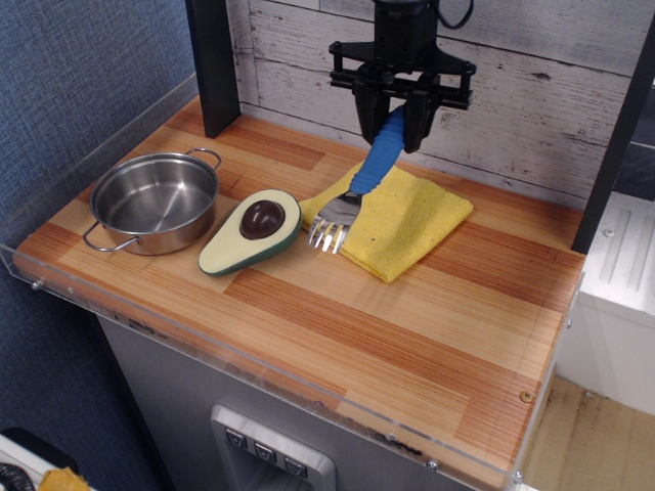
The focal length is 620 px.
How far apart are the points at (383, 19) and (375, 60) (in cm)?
3.0
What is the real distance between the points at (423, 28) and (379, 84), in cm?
5.0
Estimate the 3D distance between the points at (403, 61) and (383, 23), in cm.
2.8
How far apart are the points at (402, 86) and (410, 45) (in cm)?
3.5
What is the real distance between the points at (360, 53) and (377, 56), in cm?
1.7
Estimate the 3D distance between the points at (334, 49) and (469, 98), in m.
0.099
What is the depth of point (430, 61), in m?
0.410
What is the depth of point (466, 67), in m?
0.403
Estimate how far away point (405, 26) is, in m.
0.389
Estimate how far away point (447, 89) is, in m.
0.418
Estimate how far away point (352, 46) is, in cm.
43.3
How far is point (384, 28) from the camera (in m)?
0.397
